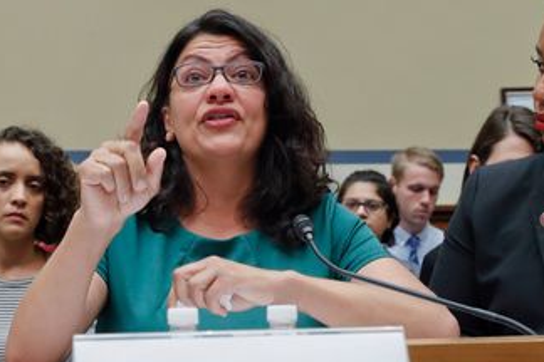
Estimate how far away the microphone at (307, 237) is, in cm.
142.2
